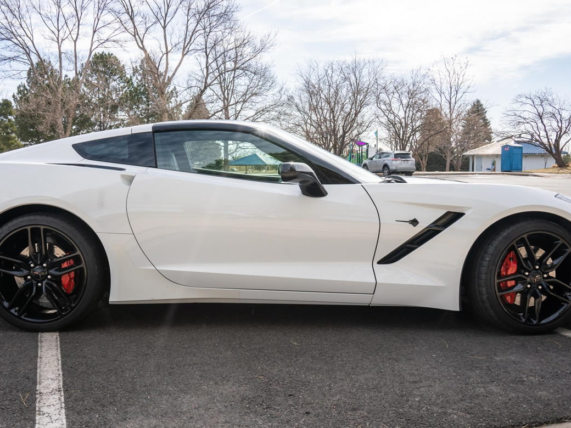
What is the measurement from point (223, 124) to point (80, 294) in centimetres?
138

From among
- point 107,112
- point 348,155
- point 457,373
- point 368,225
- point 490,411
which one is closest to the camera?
point 490,411

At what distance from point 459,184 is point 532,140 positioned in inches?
1934

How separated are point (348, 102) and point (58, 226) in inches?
1529

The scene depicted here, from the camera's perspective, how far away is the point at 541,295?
317cm

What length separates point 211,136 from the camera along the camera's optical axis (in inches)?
127

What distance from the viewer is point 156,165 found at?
123 inches

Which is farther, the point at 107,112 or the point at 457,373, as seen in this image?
the point at 107,112

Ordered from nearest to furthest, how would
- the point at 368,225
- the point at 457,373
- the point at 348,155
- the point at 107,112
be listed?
1. the point at 457,373
2. the point at 368,225
3. the point at 107,112
4. the point at 348,155

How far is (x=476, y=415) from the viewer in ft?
6.98

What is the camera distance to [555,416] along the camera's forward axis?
7.00 ft

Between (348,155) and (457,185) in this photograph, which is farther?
(348,155)

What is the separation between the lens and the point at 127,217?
9.88ft

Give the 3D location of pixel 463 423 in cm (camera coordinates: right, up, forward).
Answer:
(69, -81, 206)

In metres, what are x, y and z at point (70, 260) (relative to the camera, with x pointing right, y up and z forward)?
(-1.33, -0.29, 3.09)

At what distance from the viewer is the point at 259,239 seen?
9.83ft

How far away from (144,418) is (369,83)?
40.9 meters

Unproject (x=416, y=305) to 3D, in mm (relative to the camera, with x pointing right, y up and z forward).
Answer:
(766, -538, 3079)

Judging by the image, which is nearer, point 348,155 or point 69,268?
point 69,268

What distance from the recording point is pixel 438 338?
3080mm

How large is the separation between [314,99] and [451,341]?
123 feet

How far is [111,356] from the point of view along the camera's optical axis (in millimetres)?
2735

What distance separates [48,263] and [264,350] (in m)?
1.44
